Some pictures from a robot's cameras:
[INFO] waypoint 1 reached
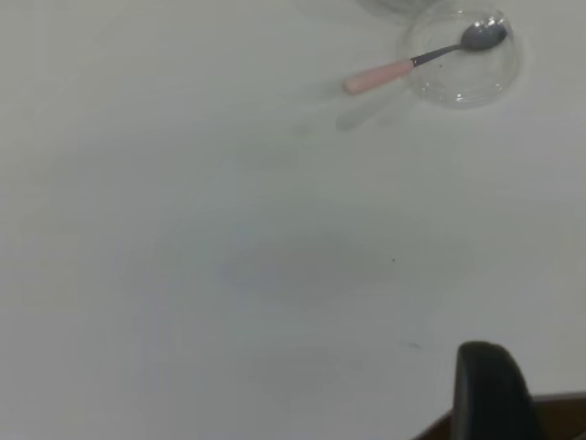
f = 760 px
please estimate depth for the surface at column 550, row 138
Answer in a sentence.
Seen from the camera, the surface at column 550, row 138 lies at a depth of 0.525 metres.

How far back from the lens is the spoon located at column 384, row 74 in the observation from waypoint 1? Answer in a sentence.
The camera is separated from the spoon located at column 384, row 74 in the observation from waypoint 1 by 0.521 metres.

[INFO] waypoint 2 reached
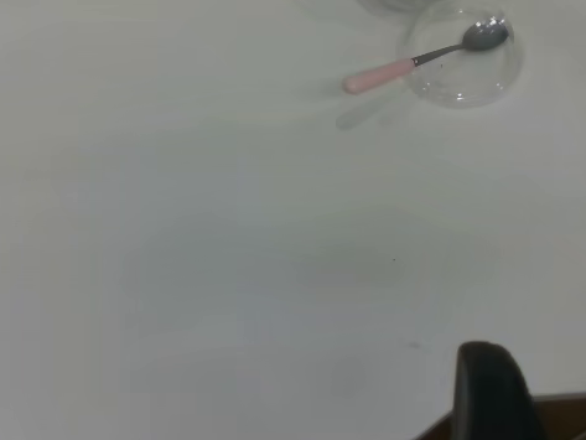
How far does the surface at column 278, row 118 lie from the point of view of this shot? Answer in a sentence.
The surface at column 278, row 118 appears at a camera distance of 0.548 metres.

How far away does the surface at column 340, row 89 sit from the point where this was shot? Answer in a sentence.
Looking through the camera, the surface at column 340, row 89 is about 0.555 metres away.

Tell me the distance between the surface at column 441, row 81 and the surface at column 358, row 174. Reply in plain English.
Straight-line distance, the surface at column 441, row 81 to the surface at column 358, row 174: 0.097 metres.

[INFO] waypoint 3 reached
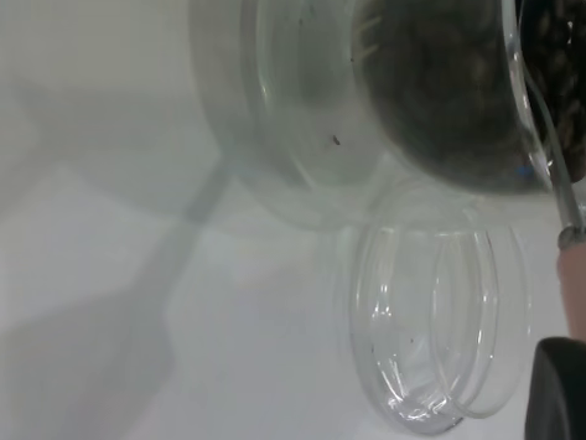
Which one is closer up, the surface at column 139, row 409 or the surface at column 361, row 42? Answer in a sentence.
In the depth comparison of the surface at column 139, row 409 and the surface at column 361, row 42, the closer one is the surface at column 139, row 409.

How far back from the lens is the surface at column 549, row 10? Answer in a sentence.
The camera's distance to the surface at column 549, row 10 comes out to 0.182 metres.

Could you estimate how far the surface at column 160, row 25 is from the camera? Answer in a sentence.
The surface at column 160, row 25 sits 0.184 metres from the camera.

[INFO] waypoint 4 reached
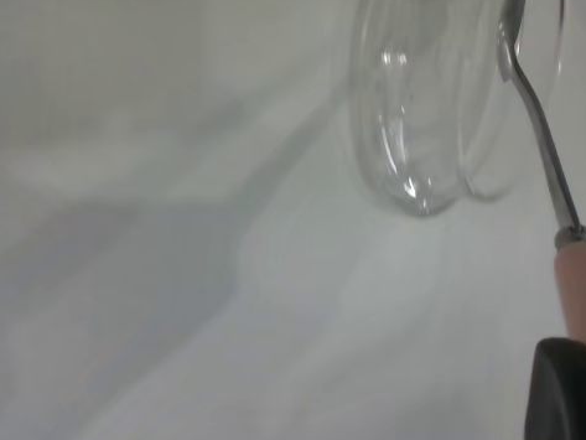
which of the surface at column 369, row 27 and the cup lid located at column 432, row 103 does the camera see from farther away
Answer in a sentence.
Measured from the camera, the farther of the surface at column 369, row 27 and the cup lid located at column 432, row 103 is the cup lid located at column 432, row 103.

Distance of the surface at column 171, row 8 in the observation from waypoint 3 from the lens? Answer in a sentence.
The camera is separated from the surface at column 171, row 8 in the observation from waypoint 3 by 0.186 metres.

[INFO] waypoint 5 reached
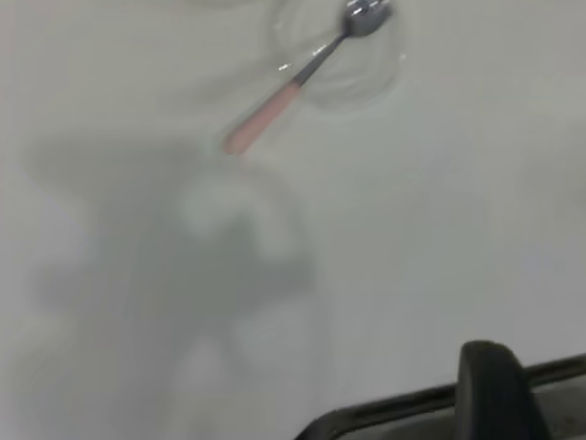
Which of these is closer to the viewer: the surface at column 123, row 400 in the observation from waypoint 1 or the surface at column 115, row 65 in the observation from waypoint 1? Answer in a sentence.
Between the surface at column 123, row 400 in the observation from waypoint 1 and the surface at column 115, row 65 in the observation from waypoint 1, the one more in the foreground is the surface at column 123, row 400 in the observation from waypoint 1.

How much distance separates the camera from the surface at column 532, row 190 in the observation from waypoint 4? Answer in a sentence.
The distance between the lens and the surface at column 532, row 190 in the observation from waypoint 4 is 0.326 metres.

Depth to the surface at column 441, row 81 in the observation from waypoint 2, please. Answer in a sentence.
Looking through the camera, the surface at column 441, row 81 in the observation from waypoint 2 is about 0.551 metres away.

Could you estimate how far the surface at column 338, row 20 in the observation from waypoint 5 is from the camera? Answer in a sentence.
The depth of the surface at column 338, row 20 in the observation from waypoint 5 is 0.487 metres.

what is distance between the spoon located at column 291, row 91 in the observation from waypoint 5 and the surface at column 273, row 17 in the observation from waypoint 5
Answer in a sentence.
The spoon located at column 291, row 91 in the observation from waypoint 5 and the surface at column 273, row 17 in the observation from waypoint 5 sit about 0.047 metres from each other.

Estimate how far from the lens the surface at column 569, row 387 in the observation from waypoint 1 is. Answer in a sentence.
Measured from the camera, the surface at column 569, row 387 in the observation from waypoint 1 is 0.454 metres away.

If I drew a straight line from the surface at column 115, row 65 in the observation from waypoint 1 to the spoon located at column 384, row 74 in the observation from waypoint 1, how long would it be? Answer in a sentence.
From the surface at column 115, row 65 in the observation from waypoint 1 to the spoon located at column 384, row 74 in the observation from waypoint 1 it is 0.204 metres.

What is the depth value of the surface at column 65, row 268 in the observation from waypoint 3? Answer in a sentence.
From the lens, the surface at column 65, row 268 in the observation from waypoint 3 is about 0.162 metres away.

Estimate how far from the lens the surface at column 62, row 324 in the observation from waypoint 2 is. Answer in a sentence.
The camera sees the surface at column 62, row 324 in the observation from waypoint 2 at a depth of 0.494 metres.

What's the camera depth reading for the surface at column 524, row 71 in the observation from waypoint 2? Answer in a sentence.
The surface at column 524, row 71 in the observation from waypoint 2 has a depth from the camera of 0.550 metres.

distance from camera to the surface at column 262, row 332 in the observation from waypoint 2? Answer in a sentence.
The surface at column 262, row 332 in the observation from waypoint 2 has a depth from the camera of 0.482 metres.

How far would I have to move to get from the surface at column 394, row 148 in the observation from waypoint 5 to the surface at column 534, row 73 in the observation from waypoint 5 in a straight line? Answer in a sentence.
Going straight from the surface at column 394, row 148 in the observation from waypoint 5 to the surface at column 534, row 73 in the observation from waypoint 5 covers 0.110 metres.

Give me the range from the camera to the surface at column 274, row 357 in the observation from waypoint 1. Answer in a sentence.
The depth of the surface at column 274, row 357 in the observation from waypoint 1 is 0.474 metres.

